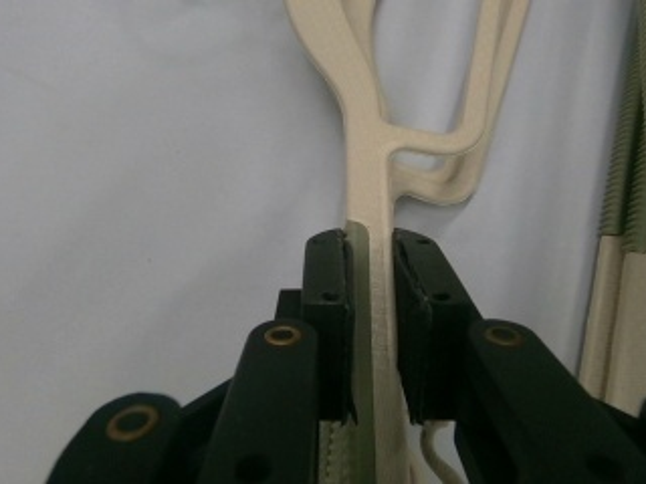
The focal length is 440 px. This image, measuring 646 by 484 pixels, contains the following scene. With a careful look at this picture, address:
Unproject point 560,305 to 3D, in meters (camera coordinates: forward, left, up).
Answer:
(0.129, -0.070, -0.019)

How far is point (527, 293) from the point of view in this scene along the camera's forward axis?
0.131m

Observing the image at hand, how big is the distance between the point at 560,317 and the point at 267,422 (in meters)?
0.108

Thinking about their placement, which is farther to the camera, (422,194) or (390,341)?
(422,194)

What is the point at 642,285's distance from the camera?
107 millimetres

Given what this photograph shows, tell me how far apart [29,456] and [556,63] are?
0.687 ft

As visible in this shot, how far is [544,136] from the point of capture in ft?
0.478

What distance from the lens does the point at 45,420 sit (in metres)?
0.126

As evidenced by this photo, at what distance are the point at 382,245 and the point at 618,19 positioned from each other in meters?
0.138

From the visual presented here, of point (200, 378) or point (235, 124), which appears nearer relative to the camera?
point (200, 378)

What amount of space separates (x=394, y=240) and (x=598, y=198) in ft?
0.274

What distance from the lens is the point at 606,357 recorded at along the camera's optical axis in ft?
0.334

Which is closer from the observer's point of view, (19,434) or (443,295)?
(443,295)

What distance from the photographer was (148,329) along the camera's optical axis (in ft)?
0.435

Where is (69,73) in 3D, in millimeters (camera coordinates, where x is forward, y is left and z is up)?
(162, 94, 63)

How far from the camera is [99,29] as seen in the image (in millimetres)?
167

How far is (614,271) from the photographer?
0.116 metres

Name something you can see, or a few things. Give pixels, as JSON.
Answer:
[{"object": "cream hanger", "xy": [364, 152]}]
